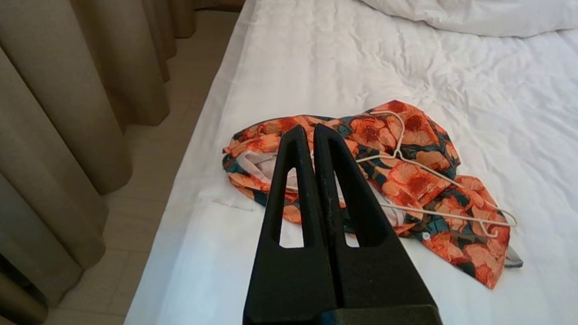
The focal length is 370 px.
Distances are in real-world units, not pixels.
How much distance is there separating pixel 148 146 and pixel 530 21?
1.403 m

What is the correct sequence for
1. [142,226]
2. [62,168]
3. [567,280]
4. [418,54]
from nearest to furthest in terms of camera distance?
[567,280], [62,168], [418,54], [142,226]

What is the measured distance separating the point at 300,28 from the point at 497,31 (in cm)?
58.2

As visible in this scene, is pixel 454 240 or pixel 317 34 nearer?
pixel 454 240

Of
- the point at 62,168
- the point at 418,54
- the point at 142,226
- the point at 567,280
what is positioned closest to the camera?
the point at 567,280

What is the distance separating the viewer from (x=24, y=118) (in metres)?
0.690

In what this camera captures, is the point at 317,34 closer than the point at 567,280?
No

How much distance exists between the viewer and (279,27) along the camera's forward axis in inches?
40.52

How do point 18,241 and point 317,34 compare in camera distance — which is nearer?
point 18,241

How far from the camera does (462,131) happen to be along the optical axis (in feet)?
2.654

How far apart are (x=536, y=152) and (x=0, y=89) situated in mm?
1041

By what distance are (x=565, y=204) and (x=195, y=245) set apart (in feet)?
2.220

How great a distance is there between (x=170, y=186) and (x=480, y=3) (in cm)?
118.9

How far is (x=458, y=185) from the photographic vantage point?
660 mm

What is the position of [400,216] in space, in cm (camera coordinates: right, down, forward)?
(18.6, 9.0, 62.0)

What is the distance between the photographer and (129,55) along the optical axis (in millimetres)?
1221

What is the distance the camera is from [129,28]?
3.767ft

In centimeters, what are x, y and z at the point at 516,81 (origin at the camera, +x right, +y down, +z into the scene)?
(58.3, -20.7, 94.6)

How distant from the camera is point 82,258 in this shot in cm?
92.7

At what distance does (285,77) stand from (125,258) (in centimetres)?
79.5

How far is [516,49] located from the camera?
1.056m

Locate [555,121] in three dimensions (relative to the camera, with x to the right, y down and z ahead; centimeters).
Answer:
(61.0, -9.3, 84.8)

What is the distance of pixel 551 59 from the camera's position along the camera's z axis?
3.370 feet
